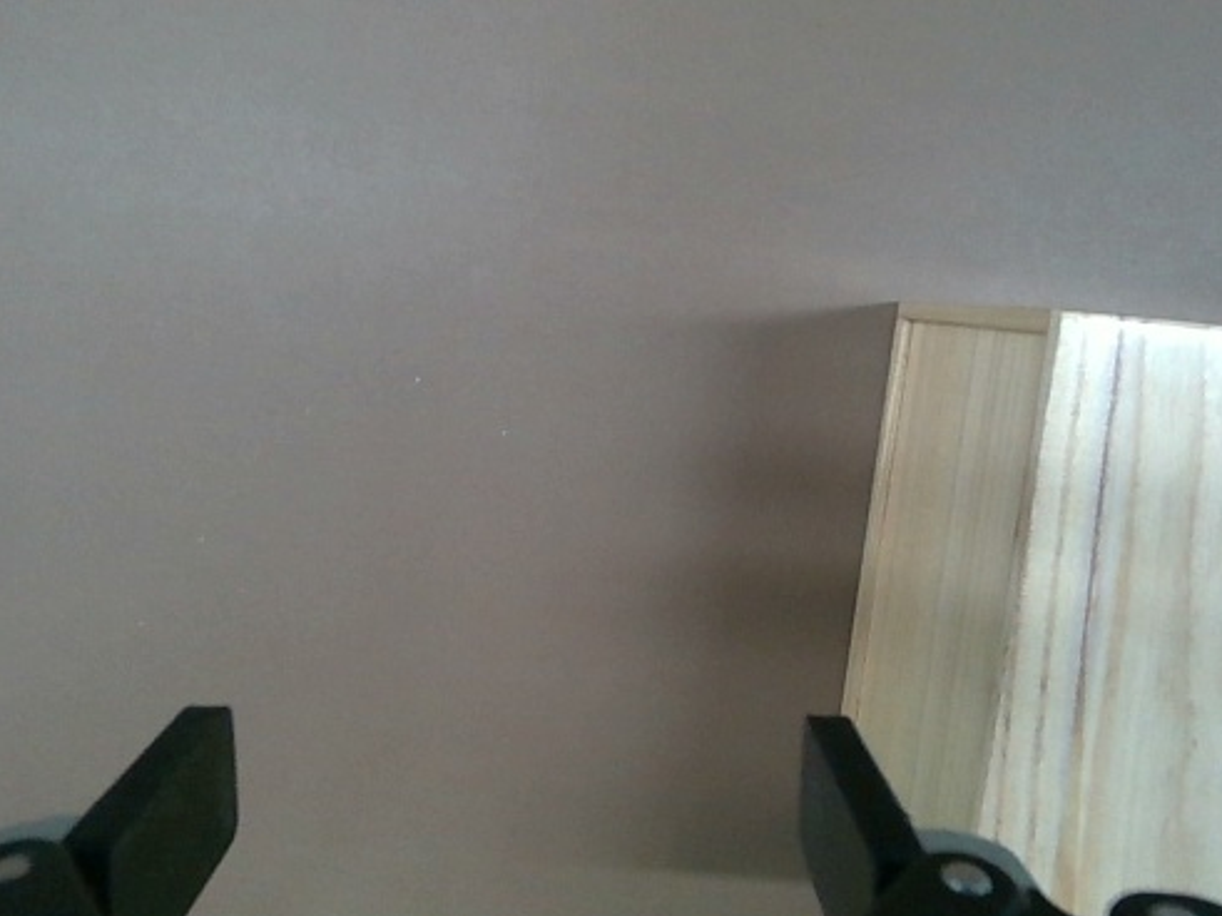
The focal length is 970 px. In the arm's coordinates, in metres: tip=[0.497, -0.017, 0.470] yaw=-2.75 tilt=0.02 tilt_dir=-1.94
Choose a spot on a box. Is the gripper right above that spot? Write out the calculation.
Box: pixel (1133, 596)
Where the gripper would land: (558, 446)
Error right in the image ≈ 0.264 m
Error up in the image ≈ -0.048 m
Image right, in the arm's axes = (cos(yaw), sin(yaw)) = (cos(-2.75), sin(-2.75)) = (-0.924, -0.382)
Image up, in the arm's axes = (-sin(yaw), cos(yaw)) = (0.382, -0.924)
Move = error right × image right + error up × image up = 0.264 × (-0.924, -0.382) + (-0.048) × (0.382, -0.924) = (-0.262, -0.056) m
New position = tip + move = (0.497, -0.017) + (-0.262, -0.056) = (0.235, -0.073) m
Length of the move = √((-0.262)² + (-0.056)²) = 0.268 m
Lined up (within 0.02 m)? 0.268 ≥ 0.02, so no
